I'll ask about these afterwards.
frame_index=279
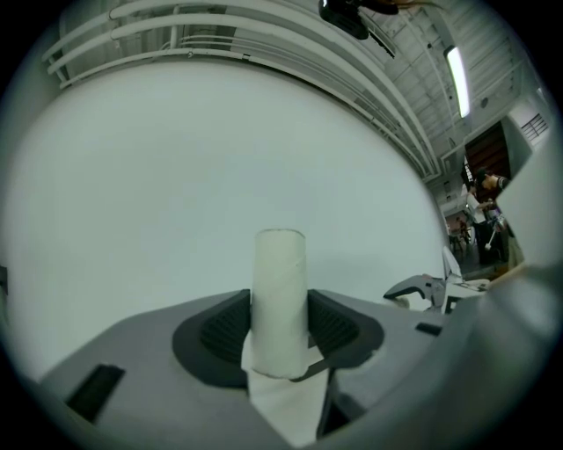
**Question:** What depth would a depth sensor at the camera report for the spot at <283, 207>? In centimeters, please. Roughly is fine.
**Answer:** 28

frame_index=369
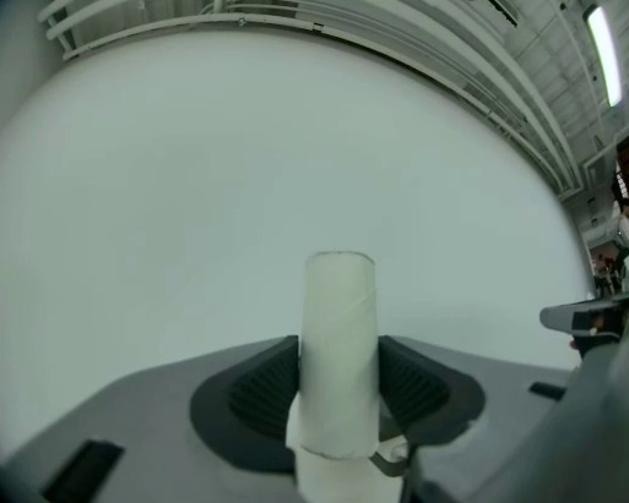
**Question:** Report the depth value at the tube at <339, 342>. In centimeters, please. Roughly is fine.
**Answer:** 9

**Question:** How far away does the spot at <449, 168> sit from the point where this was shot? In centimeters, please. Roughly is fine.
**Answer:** 41

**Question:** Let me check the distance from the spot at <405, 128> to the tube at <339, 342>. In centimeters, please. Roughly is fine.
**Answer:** 59

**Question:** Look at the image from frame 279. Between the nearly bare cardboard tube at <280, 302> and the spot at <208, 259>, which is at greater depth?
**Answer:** spot at <208, 259>

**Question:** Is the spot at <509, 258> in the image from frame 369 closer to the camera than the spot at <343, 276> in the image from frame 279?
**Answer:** Nope.

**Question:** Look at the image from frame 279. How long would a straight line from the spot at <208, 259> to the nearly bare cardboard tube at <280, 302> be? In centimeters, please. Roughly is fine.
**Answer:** 16

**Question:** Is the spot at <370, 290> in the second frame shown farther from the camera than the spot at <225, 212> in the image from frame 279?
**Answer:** Nope.

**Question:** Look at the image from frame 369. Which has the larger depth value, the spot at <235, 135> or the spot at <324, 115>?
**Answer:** spot at <324, 115>

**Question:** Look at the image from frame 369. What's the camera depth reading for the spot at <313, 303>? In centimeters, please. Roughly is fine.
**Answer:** 10

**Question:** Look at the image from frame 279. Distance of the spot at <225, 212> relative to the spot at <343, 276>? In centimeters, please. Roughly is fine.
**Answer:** 30

